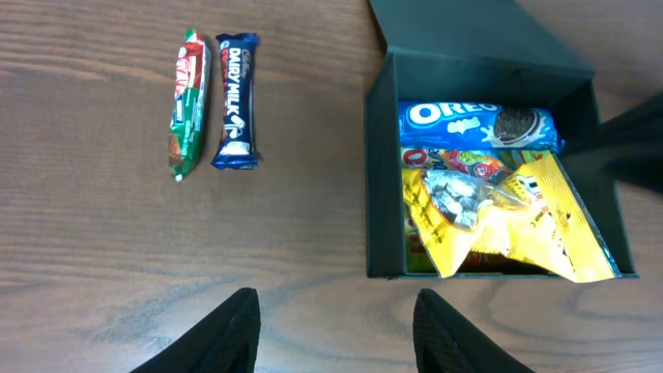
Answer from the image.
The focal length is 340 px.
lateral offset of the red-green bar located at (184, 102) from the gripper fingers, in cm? 12.7 cm to the left
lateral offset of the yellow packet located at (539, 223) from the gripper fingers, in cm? 16.6 cm to the right
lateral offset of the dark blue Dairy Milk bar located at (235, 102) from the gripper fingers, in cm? 8.6 cm to the left
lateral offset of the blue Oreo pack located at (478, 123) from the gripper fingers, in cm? 13.3 cm to the right
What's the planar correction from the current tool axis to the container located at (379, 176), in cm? 3.9 cm to the right, then 4.4 cm down
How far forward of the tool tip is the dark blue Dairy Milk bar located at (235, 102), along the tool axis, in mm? 227 mm
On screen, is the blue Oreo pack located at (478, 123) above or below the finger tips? above
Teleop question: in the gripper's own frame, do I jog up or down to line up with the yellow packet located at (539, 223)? down
